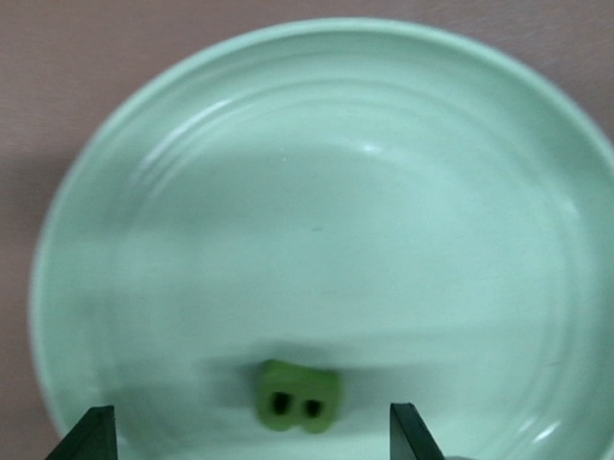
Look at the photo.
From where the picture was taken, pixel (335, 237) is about 0.163 metres away.
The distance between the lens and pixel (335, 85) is 0.149 metres.
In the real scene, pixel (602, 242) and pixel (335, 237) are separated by 0.085 metres, point to point.
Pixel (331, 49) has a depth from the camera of 0.136 metres.
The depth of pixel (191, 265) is 0.164 metres.
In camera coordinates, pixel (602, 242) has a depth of 0.151 metres.
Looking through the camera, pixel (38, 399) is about 0.178 metres away.
